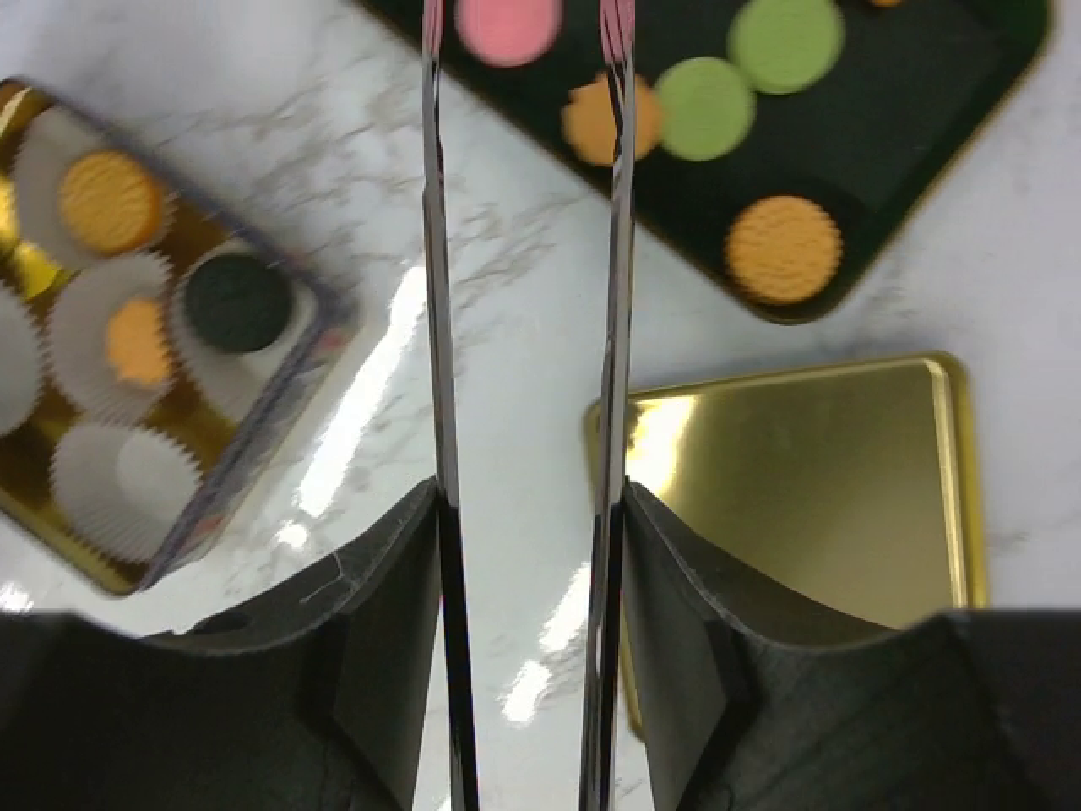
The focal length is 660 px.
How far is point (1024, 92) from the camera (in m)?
0.295
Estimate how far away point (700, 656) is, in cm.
7.6
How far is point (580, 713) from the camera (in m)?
0.339
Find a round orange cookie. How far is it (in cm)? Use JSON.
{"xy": [137, 347], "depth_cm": 31.5}
